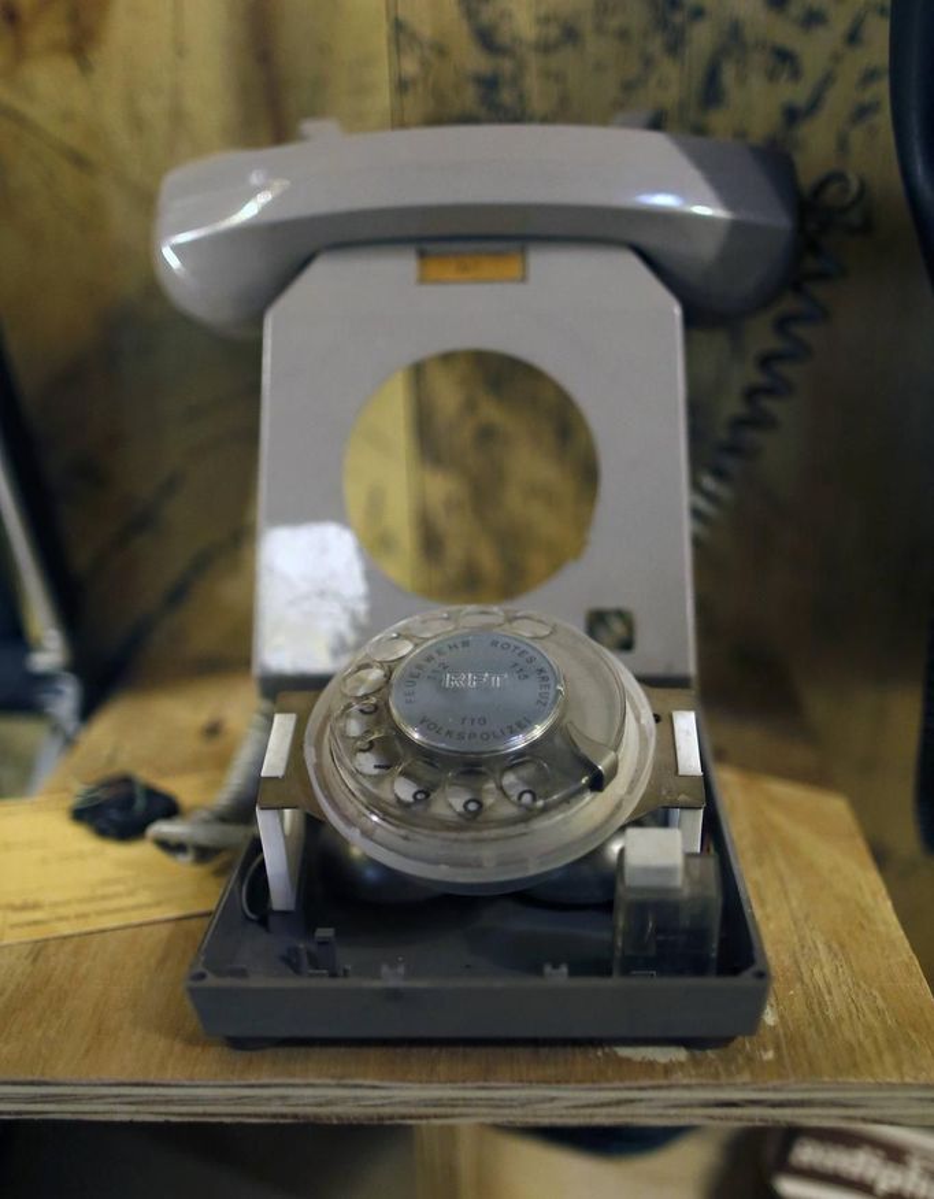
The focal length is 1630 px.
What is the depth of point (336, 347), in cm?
56.2
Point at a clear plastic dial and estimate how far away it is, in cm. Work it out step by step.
Location: (480, 748)
Edges: (307, 757), (652, 737)
Size in pixels = sqrt((652 - 307)**2 + (757 - 737)**2) = 346 px
Actual size ~ 9.7 cm
Depth = focal length * actual size / size in pixels = 1630 * 9.7 / 346 = 45.7 cm
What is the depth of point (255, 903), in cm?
47.4
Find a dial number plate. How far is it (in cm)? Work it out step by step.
Location: (475, 694)
Edges: (389, 699), (562, 687)
Size in pixels = sqrt((562 - 389)**2 + (699 - 687)**2) = 173 px
Actual size ~ 4.9 cm
Depth = focal length * actual size / size in pixels = 1630 * 4.9 / 173 = 46.2 cm
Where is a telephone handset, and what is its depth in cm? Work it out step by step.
Location: (480, 193)
Edges: (162, 215), (792, 199)
Size in pixels = sqrt((792 - 162)**2 + (215 - 199)**2) = 630 px
Actual size ~ 21.0 cm
Depth = focal length * actual size / size in pixels = 1630 * 21.0 / 630 = 54.3 cm
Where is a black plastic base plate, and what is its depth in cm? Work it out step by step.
Location: (463, 970)
Edges: (192, 966), (767, 974)
Size in pixels = sqrt((767 - 192)**2 + (974 - 966)**2) = 575 px
Actual size ~ 15.6 cm
Depth = focal length * actual size / size in pixels = 1630 * 15.6 / 575 = 44.2 cm
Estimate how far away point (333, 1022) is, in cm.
44.1
